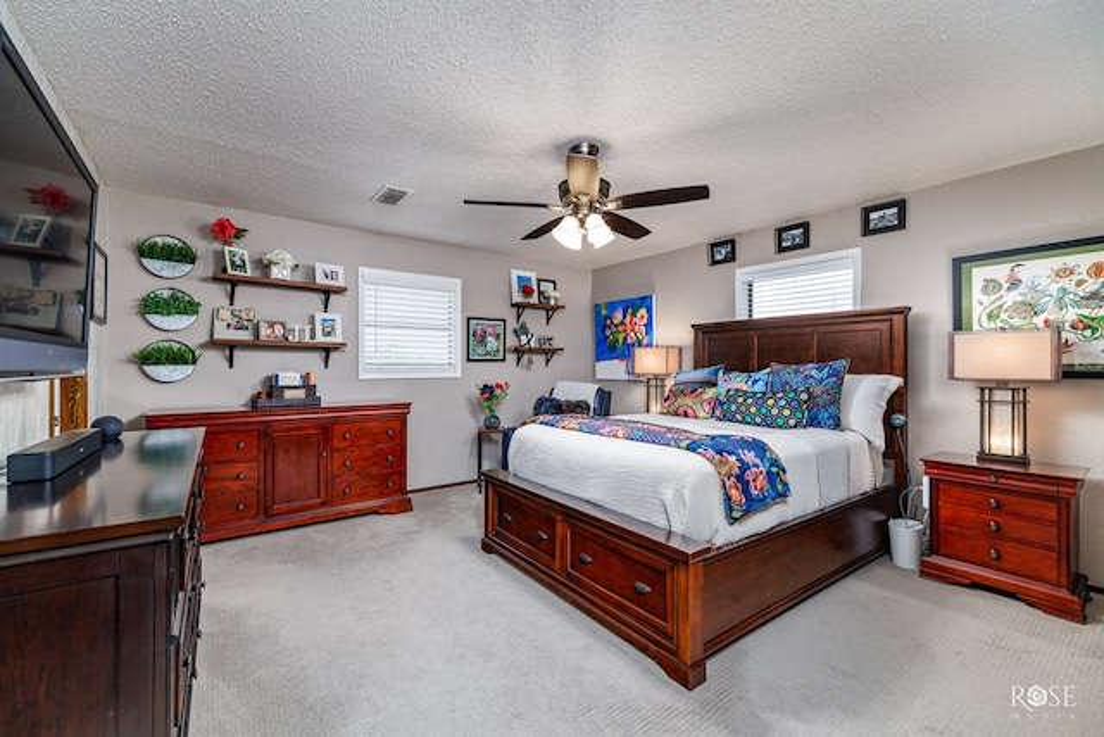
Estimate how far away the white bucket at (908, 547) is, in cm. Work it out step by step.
Opposite edges: (906, 518), (906, 569)
Real span ~ 32.2 cm
Span in pixels = 569 - 518 = 51 px
Focal length ~ 500 px
Depth = focal length * real span / span in pixels = 500 * 32.2 / 51 = 315.7 cm
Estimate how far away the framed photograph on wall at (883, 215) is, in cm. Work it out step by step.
Opposite edges: (860, 222), (906, 213)
Real span ~ 34.2 cm
Span in pixels = sqrt((906 - 860)**2 + (222 - 213)**2) = 47 px
Depth = focal length * real span / span in pixels = 500 * 34.2 / 47 = 363.8 cm
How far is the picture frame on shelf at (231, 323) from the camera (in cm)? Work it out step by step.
Opposite edges: (211, 323), (256, 323)
Real span ~ 35.3 cm
Span in pixels = 256 - 211 = 45 px
Depth = focal length * real span / span in pixels = 500 * 35.3 / 45 = 392.2 cm
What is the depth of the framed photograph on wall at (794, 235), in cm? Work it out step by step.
Opposite edges: (774, 237), (810, 237)
Real span ~ 29.9 cm
Span in pixels = 810 - 774 = 36 px
Depth = focal length * real span / span in pixels = 500 * 29.9 / 36 = 415.3 cm
